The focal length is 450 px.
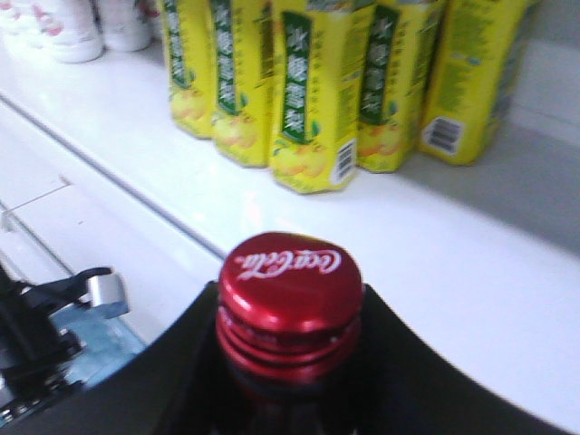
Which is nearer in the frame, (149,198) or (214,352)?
(214,352)

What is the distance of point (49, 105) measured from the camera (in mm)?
449

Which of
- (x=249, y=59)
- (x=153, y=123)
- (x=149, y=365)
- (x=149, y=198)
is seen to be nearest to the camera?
(x=149, y=365)

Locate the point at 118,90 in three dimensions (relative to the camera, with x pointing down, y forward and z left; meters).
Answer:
(-0.122, 0.484, 0.185)

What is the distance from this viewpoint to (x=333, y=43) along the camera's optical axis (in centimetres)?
27.2

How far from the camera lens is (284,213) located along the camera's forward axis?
13.20 inches

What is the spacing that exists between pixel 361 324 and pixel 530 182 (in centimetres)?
35.9

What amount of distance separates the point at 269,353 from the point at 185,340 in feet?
0.059

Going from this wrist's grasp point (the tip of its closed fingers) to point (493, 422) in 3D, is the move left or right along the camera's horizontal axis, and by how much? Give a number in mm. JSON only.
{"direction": "right", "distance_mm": 27}

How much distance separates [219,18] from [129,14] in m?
0.286

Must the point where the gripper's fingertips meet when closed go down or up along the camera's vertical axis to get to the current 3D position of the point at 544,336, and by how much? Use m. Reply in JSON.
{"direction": "down", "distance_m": 0.047}

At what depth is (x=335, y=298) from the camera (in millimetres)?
79

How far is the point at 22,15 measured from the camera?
0.536 metres

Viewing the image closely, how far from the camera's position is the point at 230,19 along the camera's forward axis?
305mm

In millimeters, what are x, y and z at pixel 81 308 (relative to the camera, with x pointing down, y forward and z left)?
(79, 339, 158)

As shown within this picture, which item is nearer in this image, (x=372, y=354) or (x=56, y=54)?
(x=372, y=354)

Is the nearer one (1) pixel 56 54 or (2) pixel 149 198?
(2) pixel 149 198

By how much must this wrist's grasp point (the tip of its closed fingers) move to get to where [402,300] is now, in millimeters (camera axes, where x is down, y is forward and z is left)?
(30, 157, -69)

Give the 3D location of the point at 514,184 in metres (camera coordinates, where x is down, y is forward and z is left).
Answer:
(-0.016, 0.385, -0.190)

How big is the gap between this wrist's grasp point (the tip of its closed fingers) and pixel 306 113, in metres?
0.204

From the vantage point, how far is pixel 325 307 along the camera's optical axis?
0.077 metres

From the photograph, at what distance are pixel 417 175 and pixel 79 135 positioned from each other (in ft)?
0.992

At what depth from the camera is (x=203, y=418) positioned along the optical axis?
2.40 inches

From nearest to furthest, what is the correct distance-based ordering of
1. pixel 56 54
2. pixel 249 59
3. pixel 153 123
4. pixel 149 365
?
pixel 149 365 → pixel 249 59 → pixel 153 123 → pixel 56 54

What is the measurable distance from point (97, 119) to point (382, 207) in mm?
282

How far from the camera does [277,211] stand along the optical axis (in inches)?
13.21

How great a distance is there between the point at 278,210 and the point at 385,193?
0.299 ft
